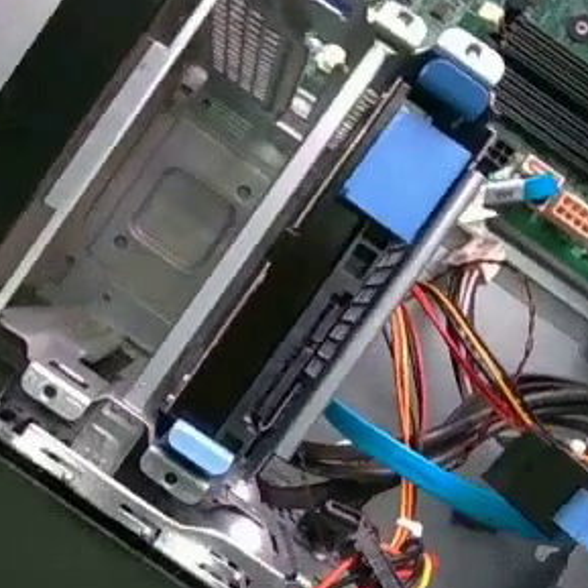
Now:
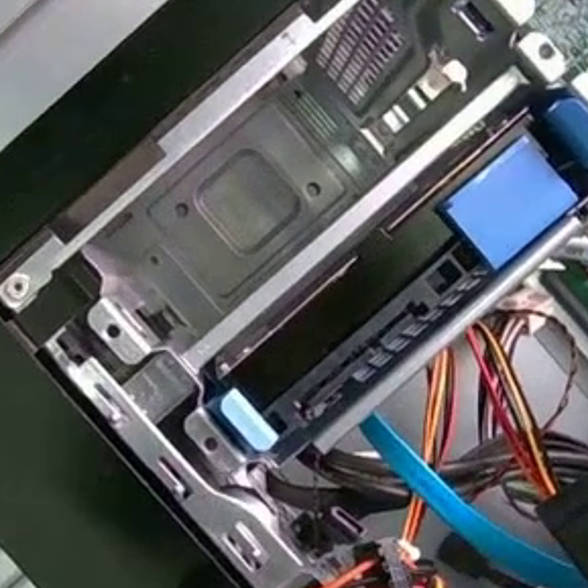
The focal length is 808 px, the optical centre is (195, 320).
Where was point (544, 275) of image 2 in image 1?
[488, 221]
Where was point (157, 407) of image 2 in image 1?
[113, 453]
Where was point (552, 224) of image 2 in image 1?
[454, 183]
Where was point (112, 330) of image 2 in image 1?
[49, 391]
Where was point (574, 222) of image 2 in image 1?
[478, 176]
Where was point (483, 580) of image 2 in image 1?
[501, 533]
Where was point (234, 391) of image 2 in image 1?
[181, 422]
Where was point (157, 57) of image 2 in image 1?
[22, 119]
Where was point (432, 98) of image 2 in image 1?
[323, 82]
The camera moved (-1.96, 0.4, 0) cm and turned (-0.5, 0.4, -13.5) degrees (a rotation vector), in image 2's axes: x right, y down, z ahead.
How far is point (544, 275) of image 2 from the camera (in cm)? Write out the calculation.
Match in image 1: (488, 221)
Lens distortion: small
Without the rotation = (488, 221) rotated by (0.5, -0.4, 13.5) degrees = (498, 285)
Disparity in x = 498 - 544 = -46 px
Pixels from centre = 498 - 195 = 303 px
Depth = (focal length * move right - pixels from centre * move ahead) / disparity = (808 * (-1.96) - 303 * 0) / (-46) = (-1583.68 - 0) / (-46) = -1583.68 / (-46) = 34.4 cm
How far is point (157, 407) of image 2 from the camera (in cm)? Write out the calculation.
Match in image 1: (113, 453)
Lens distortion: small
Without the rotation = (113, 453) rotated by (0.5, -0.4, 13.5) degrees = (80, 422)
Disparity in x = 80 - 157 = -77 px
Pixels from centre = 80 - 195 = -115 px
Depth = (focal length * move right - pixels from centre * move ahead) / disparity = (808 * (-1.96) - (-115) * 0) / (-77) = (-1583.68 - 0) / (-77) = -1583.68 / (-77) = 20.6 cm
